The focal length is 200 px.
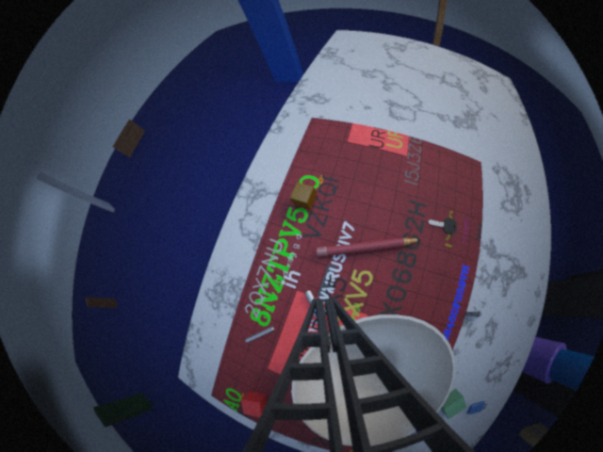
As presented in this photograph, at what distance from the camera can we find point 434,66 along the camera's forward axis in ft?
1.053

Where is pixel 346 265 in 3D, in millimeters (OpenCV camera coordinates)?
(61, 53, 263)

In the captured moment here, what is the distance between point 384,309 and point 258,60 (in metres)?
2.746

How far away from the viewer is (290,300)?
0.268 m

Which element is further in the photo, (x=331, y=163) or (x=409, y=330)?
(x=331, y=163)

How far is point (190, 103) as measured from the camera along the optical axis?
1.901 m

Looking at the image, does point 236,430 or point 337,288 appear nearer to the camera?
point 337,288

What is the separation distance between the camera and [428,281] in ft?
0.753

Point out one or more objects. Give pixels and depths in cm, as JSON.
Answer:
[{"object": "bolt", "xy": [473, 314], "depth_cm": 19.1}, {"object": "marker", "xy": [364, 247], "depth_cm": 25.1}, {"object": "bowl", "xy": [407, 354], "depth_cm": 20.2}, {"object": "cube", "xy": [303, 195], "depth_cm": 27.4}, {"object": "key", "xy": [446, 225], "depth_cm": 23.8}]

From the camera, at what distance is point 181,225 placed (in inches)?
54.46

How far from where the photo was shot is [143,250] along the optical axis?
144.9 cm

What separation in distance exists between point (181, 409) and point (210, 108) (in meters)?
2.949

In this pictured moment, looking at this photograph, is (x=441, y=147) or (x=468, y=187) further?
(x=441, y=147)

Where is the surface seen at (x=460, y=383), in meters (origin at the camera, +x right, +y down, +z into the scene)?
(0.247, 0.246, 0.168)

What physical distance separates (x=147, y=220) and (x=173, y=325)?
3.335 ft

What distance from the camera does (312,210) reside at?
29.5 centimetres

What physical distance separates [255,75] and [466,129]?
2212mm

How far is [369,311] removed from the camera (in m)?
0.240
